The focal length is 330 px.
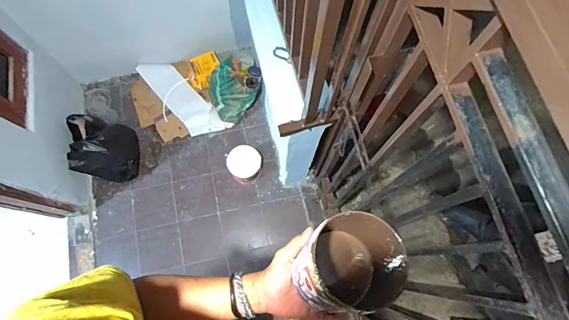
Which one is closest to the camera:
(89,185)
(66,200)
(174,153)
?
(66,200)

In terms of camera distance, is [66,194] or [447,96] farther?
[66,194]

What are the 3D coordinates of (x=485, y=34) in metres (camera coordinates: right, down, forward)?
(0.254, -0.159, 0.431)

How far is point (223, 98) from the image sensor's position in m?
1.912

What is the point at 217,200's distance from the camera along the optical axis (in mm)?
1934

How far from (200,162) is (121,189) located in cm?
47.0

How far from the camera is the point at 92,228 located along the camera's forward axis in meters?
1.750

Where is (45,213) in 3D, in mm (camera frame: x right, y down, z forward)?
(-1185, 263, 1579)

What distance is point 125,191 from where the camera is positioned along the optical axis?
1.858 meters

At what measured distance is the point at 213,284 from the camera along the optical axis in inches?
18.63

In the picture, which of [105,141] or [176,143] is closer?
[105,141]

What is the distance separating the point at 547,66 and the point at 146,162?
1.935m

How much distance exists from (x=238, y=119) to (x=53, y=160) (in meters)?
1.002

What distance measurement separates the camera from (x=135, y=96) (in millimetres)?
2036

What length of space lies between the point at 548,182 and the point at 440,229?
1815mm

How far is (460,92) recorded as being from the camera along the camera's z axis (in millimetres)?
532

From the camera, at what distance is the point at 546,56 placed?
13.42 inches

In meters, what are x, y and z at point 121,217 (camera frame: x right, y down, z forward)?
(-0.922, 0.325, 1.819)

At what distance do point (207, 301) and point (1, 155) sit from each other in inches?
50.14

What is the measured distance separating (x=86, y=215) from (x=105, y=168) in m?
0.282

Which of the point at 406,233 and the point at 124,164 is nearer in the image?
the point at 124,164

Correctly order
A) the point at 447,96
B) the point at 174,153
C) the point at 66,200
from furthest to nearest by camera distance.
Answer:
1. the point at 174,153
2. the point at 66,200
3. the point at 447,96

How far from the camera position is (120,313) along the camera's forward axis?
305 millimetres
